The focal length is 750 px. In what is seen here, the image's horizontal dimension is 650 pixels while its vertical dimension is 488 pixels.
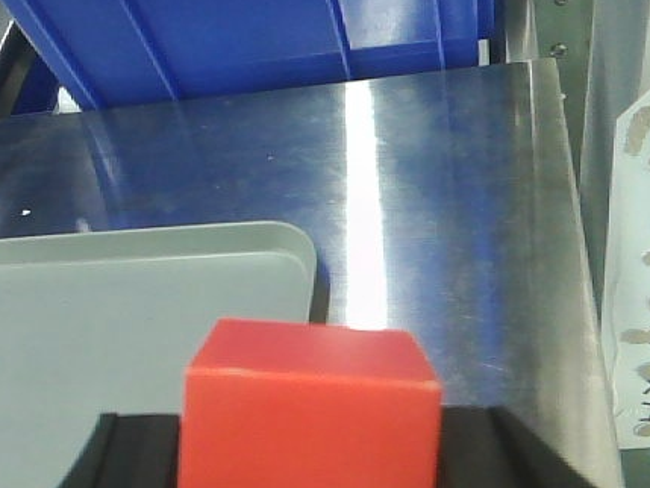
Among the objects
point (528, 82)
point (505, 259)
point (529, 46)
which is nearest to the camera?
point (505, 259)

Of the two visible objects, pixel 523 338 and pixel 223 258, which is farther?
pixel 223 258

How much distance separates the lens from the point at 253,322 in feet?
0.41

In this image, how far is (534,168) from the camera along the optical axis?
1.376 ft

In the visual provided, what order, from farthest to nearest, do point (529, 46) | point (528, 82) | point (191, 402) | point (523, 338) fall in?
point (529, 46)
point (528, 82)
point (523, 338)
point (191, 402)

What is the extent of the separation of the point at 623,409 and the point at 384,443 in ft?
3.54

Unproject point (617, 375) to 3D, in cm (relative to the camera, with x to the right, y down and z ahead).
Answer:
(39.2, 17.6, 102.3)

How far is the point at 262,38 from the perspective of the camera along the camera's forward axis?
520mm

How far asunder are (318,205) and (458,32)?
0.16m

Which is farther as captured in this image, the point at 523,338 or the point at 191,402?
the point at 523,338

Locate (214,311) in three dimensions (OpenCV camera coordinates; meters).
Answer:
(-0.058, 0.036, 0.393)

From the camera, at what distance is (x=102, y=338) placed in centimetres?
39.8

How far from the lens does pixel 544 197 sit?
404mm

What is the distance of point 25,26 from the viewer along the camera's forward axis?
0.52m

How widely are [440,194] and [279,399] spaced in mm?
338

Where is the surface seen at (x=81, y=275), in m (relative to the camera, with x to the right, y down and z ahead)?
(-0.143, 0.018, 0.435)

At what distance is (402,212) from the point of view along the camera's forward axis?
42.0 centimetres

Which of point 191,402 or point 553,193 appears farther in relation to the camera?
point 553,193

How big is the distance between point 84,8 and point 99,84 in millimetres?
71

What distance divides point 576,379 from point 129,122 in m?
0.37

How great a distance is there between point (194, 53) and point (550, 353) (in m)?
0.33

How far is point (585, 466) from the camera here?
304 mm

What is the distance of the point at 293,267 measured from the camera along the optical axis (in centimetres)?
40.2
